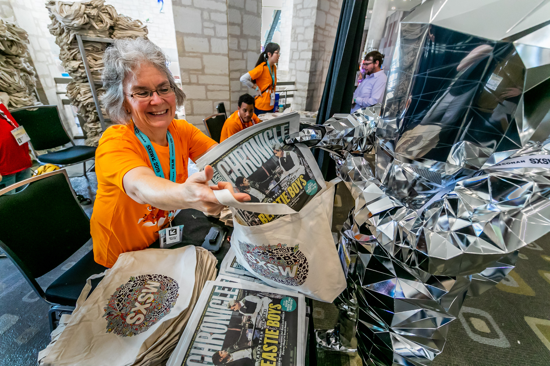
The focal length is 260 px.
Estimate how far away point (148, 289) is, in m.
0.733
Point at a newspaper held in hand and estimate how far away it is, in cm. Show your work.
Location: (266, 167)
Endpoints: (207, 152), (323, 181)
Size in the image = √((323 − 207)² + (181 − 152)²) = 120 px
Physical size ≈ 29.6 cm
Depth = focal length × physical size ÷ size in the image = 260 × 29.6 ÷ 120 = 64.1 cm
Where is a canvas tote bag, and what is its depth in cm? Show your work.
Location: (291, 245)
Endpoints: (214, 192), (345, 279)
Size in the image = √((345 − 214)² + (279 − 192)²) = 157 px
Physical size ≈ 40.3 cm
Depth = focal length × physical size ÷ size in the image = 260 × 40.3 ÷ 157 = 66.7 cm
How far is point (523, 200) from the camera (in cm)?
47.2
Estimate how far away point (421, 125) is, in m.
0.590
